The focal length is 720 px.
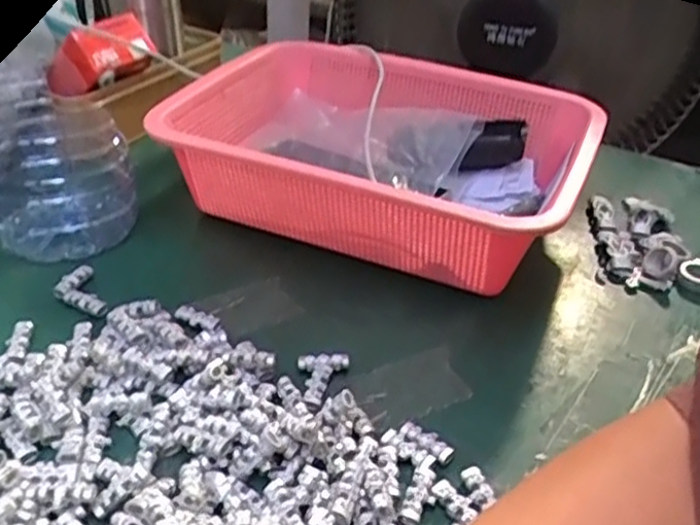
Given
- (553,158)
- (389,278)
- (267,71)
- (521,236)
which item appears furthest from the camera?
(267,71)

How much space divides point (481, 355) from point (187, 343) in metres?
0.176

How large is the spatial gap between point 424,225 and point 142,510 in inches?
8.88

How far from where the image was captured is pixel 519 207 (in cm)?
54.5

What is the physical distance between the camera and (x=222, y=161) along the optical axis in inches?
19.08

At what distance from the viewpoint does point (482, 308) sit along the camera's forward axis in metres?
0.478

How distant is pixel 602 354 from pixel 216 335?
236mm

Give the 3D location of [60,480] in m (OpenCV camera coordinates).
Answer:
(-0.136, 0.102, 0.336)

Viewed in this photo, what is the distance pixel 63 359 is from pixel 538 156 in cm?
37.8

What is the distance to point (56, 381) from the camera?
38.7cm

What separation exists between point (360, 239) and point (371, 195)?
51mm

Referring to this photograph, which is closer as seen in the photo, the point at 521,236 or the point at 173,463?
the point at 173,463

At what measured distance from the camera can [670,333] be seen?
465 millimetres

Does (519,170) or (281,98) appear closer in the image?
(519,170)

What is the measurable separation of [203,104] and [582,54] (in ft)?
1.329

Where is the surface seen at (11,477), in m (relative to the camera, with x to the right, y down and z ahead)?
(-0.156, 0.099, 0.331)

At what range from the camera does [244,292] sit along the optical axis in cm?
48.2

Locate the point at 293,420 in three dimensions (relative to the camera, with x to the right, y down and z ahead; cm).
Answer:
(-2.8, 8.0, 36.3)

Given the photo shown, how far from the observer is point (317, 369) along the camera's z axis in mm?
412

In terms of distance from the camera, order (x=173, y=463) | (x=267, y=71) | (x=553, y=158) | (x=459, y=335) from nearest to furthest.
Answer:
(x=173, y=463) → (x=459, y=335) → (x=553, y=158) → (x=267, y=71)

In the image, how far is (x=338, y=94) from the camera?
635 mm

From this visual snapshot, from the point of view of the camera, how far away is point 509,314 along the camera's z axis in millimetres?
475

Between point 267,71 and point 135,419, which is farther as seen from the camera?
point 267,71
